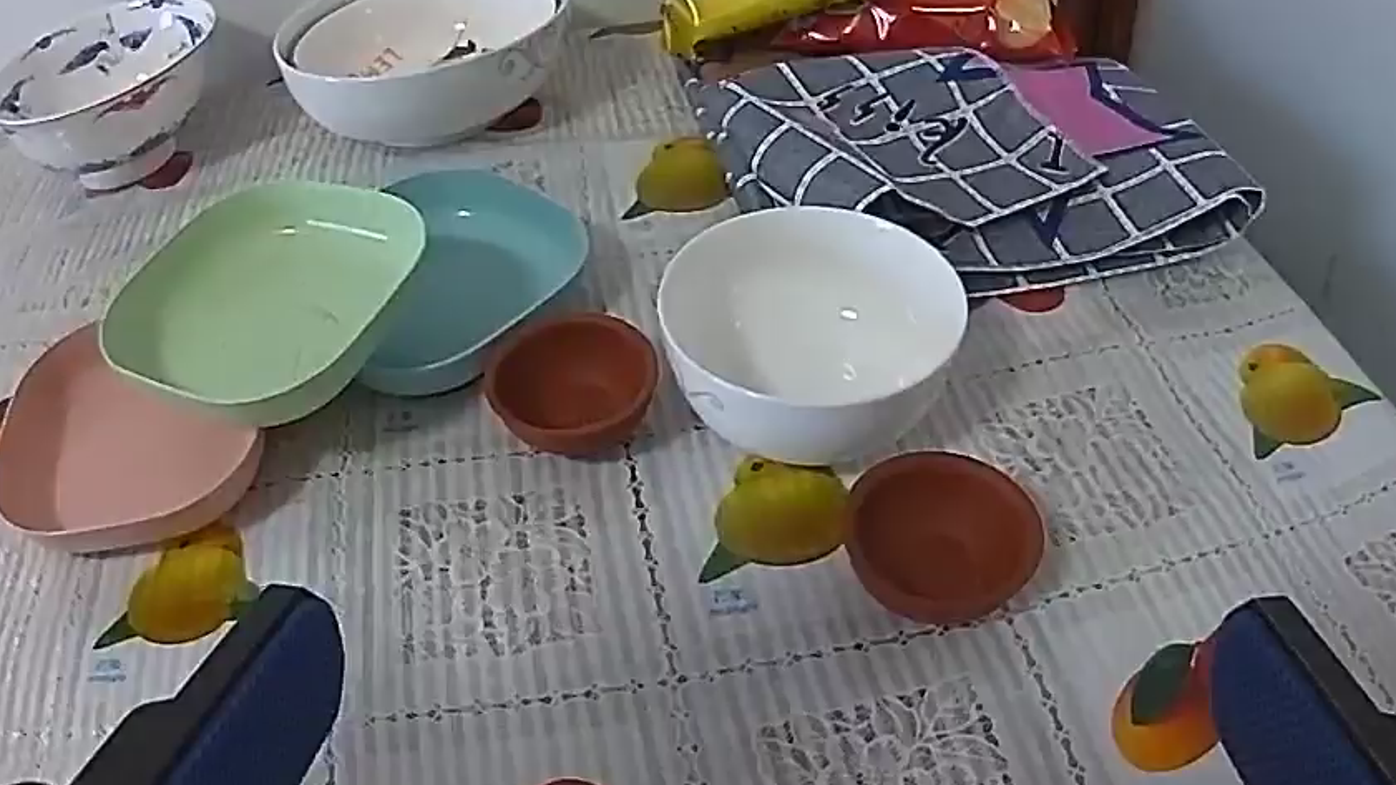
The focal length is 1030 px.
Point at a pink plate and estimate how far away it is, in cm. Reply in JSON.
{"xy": [117, 445], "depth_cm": 39.7}
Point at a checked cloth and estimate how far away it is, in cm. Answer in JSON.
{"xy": [981, 155], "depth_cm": 54.4}
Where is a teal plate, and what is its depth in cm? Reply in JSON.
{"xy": [485, 264], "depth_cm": 50.4}
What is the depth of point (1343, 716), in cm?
8.3
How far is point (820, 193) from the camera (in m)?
0.468
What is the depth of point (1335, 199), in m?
0.615
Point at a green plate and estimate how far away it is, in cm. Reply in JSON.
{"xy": [266, 296], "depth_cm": 43.4}
